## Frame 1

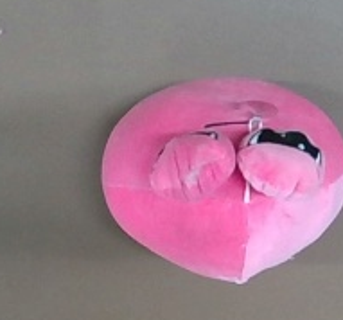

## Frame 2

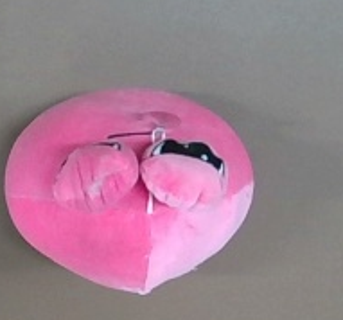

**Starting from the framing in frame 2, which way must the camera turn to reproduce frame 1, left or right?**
left

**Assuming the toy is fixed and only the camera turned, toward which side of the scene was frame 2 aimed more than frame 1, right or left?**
right

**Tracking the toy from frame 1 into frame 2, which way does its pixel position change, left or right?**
left

